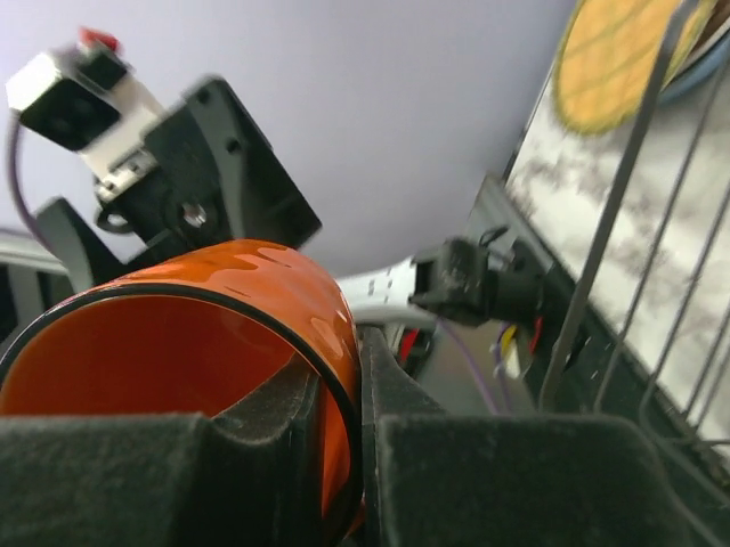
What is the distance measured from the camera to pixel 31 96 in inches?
9.07

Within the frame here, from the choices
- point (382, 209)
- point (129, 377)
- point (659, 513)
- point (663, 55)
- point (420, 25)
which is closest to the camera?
point (659, 513)

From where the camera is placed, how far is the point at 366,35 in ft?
2.04

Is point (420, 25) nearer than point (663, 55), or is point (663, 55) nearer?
point (663, 55)

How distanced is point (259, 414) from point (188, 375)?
0.09m

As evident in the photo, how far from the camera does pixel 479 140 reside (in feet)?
2.33

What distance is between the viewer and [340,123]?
687 millimetres

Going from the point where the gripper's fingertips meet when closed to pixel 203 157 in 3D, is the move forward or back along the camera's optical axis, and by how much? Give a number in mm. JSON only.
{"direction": "forward", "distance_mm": 106}

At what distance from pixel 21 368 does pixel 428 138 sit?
67.1cm

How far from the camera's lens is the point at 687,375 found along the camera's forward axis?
319mm

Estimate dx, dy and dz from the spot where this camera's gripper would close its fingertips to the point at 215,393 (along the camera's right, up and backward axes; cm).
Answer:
(-4.9, -2.3, -1.1)

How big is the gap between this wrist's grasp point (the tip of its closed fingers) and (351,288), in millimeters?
414

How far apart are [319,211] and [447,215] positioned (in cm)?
22.2

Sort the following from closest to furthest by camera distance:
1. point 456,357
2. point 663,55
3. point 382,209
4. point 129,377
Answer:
point 129,377 < point 663,55 < point 456,357 < point 382,209

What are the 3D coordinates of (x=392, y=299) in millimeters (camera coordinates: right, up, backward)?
(28, -27, -513)

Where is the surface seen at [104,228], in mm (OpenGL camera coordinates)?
(-164, 30, -276)

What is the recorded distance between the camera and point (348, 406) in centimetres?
8.1

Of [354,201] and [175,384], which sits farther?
[354,201]

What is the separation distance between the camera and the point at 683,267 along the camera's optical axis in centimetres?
33.8

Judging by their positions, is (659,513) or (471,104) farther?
(471,104)

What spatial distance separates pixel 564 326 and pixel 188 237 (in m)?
0.24

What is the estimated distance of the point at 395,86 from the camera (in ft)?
2.16

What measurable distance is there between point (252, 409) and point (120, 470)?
0.163ft

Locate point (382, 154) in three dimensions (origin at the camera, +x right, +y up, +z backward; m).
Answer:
(0.023, 0.195, -0.717)

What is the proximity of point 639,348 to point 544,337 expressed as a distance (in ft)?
0.42

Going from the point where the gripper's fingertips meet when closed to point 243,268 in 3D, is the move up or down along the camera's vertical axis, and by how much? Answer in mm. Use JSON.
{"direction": "up", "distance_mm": 22}

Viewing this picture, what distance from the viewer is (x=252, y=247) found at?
148 mm
